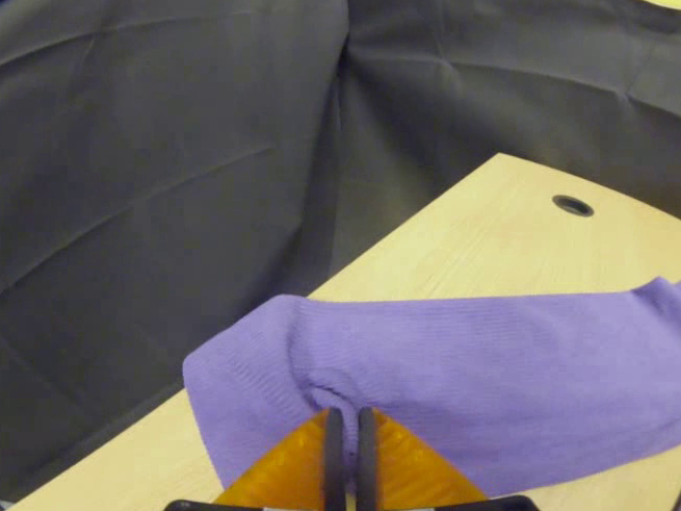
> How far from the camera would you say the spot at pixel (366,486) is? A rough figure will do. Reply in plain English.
I'd say 77 millimetres.
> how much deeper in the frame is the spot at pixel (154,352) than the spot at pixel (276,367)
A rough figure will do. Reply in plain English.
Roughly 426 millimetres farther from the camera.
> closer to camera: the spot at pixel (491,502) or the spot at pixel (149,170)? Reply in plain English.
The spot at pixel (491,502) is in front.
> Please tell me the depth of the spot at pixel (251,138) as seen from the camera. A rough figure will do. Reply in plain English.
I'd say 608 millimetres.
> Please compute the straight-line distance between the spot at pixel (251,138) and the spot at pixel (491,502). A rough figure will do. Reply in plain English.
Roughly 681 millimetres.
